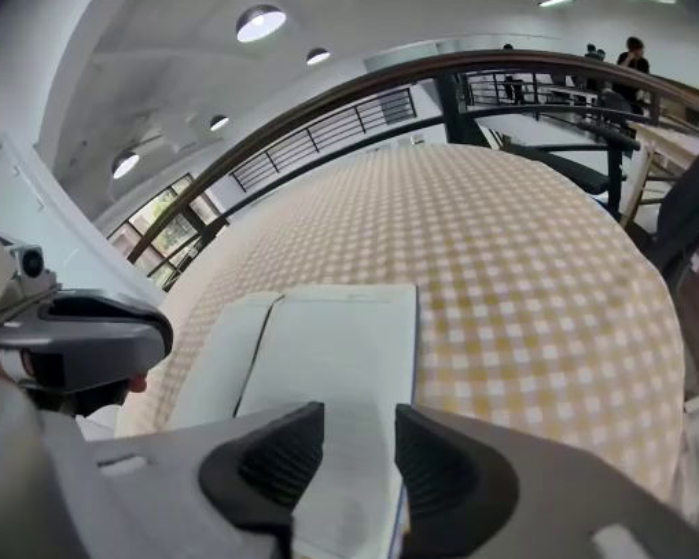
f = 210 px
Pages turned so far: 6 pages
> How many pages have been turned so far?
So far, 6 pages have been turned.
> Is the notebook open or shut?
Open
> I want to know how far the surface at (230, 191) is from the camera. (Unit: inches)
267.0 inches
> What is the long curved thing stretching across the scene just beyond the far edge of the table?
A railing with a brown handrail
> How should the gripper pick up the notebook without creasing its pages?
Close it first, then grip it gently by the spine
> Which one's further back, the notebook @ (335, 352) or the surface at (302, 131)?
The surface at (302, 131)
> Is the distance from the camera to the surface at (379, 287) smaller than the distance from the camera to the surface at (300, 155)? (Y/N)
Y
